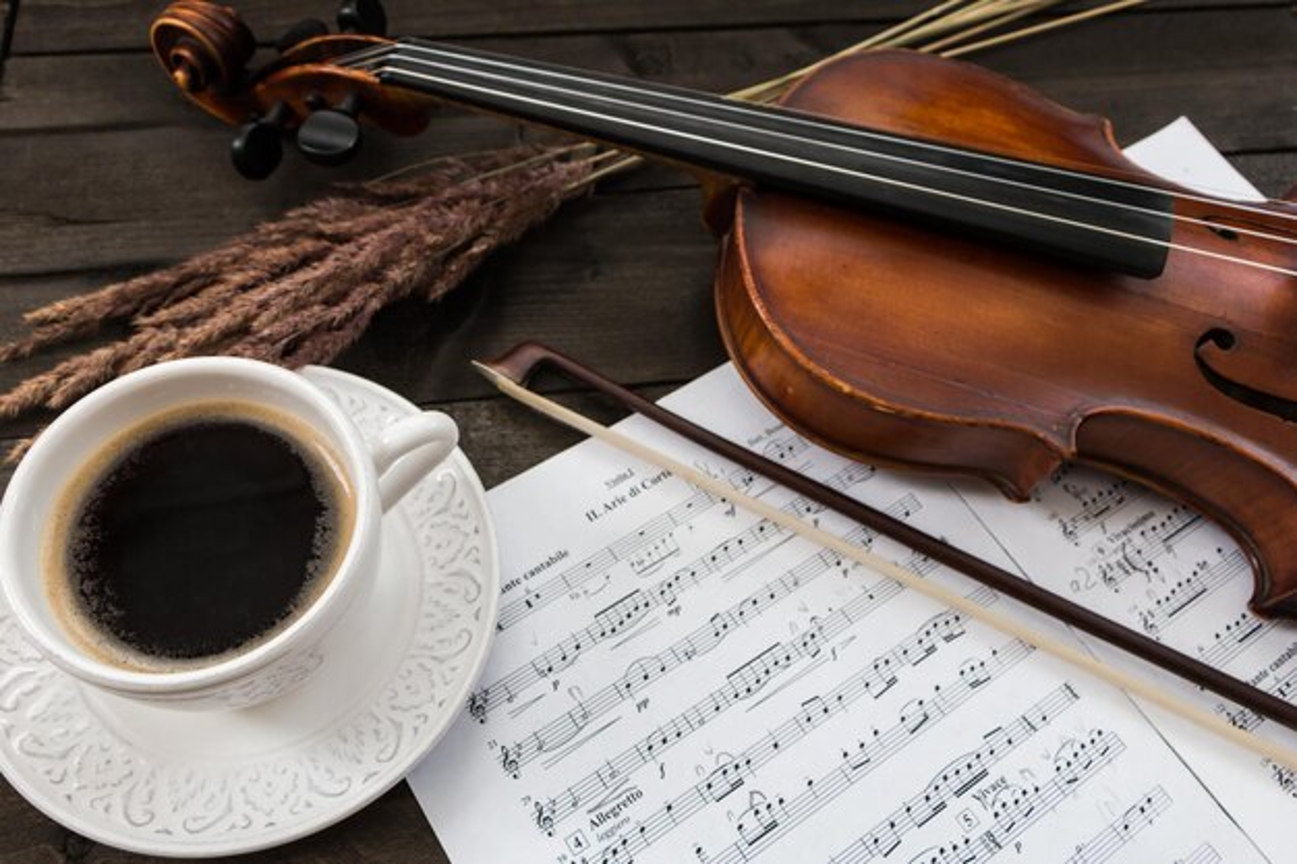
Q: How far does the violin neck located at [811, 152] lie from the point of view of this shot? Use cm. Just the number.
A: 44.8
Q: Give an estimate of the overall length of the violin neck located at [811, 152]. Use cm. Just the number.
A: 23.9
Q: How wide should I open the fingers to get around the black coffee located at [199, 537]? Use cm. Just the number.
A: 8.0
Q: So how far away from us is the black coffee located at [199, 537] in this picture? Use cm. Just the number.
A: 39.1
